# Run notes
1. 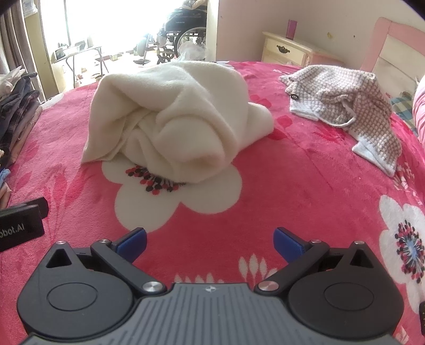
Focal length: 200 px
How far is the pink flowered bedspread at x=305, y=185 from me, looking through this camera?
0.305 metres
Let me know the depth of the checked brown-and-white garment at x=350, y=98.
0.404 metres
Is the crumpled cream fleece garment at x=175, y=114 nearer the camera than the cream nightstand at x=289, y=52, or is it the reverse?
The crumpled cream fleece garment
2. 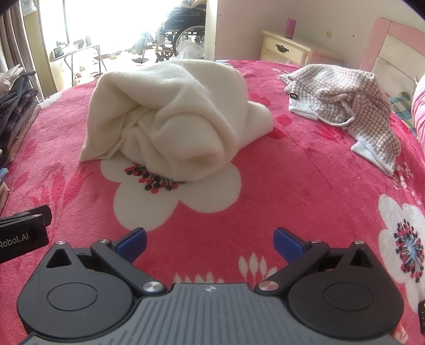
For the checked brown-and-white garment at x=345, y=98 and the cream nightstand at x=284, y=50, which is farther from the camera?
The cream nightstand
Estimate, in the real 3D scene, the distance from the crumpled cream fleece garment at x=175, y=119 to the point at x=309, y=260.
0.205 metres
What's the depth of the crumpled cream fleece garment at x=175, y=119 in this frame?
0.226 metres
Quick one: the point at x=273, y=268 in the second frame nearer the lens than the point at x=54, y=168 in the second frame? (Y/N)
Y
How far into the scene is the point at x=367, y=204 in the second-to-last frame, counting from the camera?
0.286 metres
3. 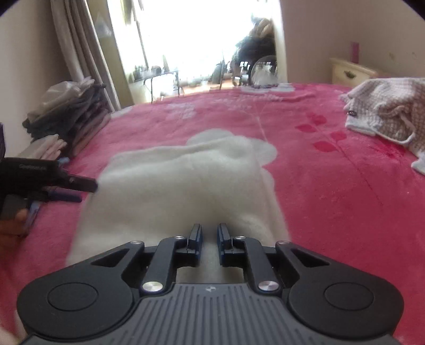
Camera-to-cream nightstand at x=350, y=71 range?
0.933 metres
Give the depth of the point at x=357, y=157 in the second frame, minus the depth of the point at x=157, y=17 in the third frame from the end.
-1.708 metres
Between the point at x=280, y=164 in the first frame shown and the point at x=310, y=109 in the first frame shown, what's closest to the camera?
The point at x=280, y=164 in the first frame shown
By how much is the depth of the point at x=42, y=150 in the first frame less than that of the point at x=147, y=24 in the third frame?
1.581 metres
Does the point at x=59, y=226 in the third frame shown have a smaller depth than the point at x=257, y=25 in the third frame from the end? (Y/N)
Y
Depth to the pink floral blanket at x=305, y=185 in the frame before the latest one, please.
0.303 metres
